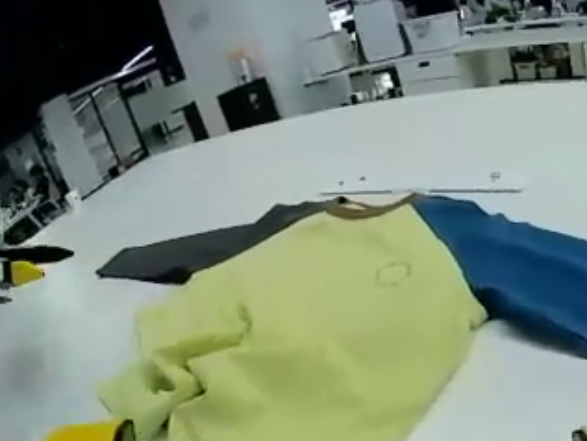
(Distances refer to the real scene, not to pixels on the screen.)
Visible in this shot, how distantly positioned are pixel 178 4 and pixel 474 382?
3648 mm

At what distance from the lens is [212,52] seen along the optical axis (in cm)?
303.9

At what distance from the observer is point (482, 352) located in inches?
9.06

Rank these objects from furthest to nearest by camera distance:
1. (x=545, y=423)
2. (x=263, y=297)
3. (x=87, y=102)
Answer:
(x=87, y=102), (x=263, y=297), (x=545, y=423)

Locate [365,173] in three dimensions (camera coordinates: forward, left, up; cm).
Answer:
(59.6, -11.1, 7.4)

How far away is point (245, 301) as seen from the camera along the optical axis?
38.1 centimetres

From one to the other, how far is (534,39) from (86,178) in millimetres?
6019

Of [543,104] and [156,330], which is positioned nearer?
[156,330]

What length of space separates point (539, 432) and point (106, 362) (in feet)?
1.39

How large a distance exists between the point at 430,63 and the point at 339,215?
2074 mm

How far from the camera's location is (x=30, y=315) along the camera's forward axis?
632mm

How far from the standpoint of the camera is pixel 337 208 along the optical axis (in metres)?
0.48

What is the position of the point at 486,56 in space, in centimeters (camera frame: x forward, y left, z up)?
(249.1, -139.7, 126.6)

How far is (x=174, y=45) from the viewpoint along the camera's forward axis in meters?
3.29

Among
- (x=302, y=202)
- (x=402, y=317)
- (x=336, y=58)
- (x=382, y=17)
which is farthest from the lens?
(x=336, y=58)

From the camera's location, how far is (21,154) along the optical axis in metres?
4.86

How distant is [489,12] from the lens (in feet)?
14.21

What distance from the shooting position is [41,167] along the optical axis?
5.06 m

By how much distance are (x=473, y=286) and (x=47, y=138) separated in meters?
6.44

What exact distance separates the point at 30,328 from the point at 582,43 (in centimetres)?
251.7

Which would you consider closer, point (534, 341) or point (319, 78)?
point (534, 341)

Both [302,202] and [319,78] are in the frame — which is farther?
[319,78]

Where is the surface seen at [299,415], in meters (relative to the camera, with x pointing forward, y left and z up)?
(0.237, -0.001, -0.129)
